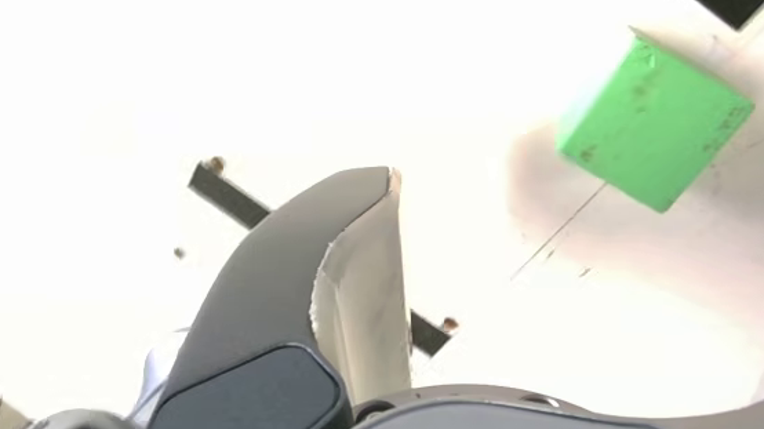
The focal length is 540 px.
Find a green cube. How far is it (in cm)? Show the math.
Location: (655, 124)
Edge pixels: (610, 186), (687, 58)
Size in the image = sqrt((687 - 610)^2 + (186 - 58)^2) = 149 px
True size ≈ 4.2 cm
Depth = focal length * true size / size in the image = 540 * 4.2 / 149 = 15.2 cm
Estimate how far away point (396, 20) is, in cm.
20.5
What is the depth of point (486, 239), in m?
0.23
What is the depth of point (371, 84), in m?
0.22
